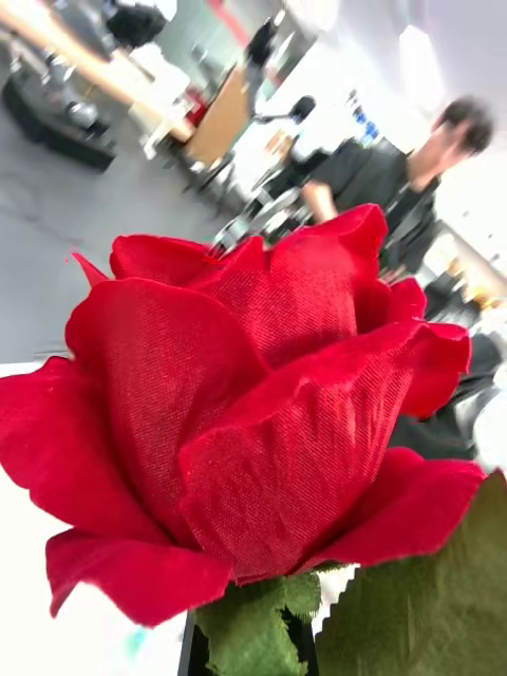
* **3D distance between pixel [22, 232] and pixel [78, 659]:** 7 feet
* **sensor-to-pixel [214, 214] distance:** 15 feet
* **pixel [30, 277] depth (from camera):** 6 feet
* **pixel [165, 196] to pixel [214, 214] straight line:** 3 feet
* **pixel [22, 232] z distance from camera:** 7 feet
